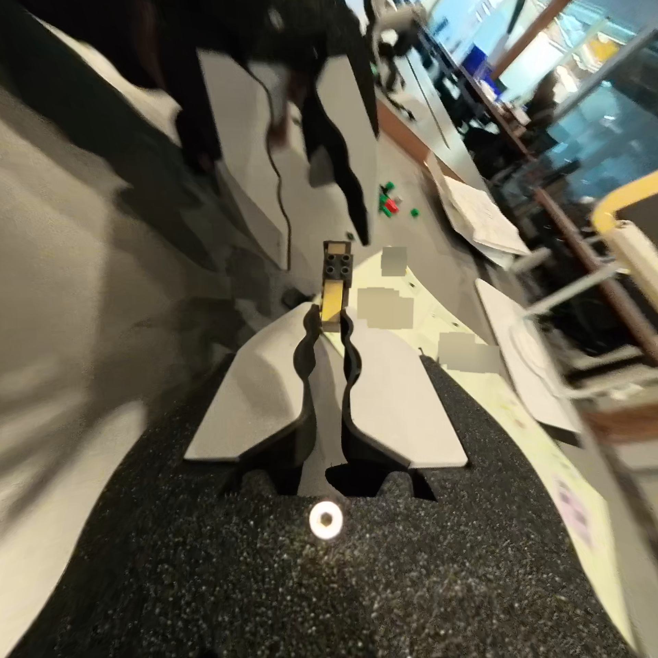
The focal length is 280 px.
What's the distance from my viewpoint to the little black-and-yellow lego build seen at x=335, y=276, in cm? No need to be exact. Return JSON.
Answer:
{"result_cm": 15}
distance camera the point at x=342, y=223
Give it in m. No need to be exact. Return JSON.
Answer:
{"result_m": 0.29}
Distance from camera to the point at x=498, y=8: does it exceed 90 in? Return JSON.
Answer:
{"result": true}
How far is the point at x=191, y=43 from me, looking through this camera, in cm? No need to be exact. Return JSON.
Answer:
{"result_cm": 11}
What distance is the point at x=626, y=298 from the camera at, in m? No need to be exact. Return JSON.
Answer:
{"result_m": 1.38}
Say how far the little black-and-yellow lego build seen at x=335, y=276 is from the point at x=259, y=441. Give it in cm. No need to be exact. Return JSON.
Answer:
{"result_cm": 10}
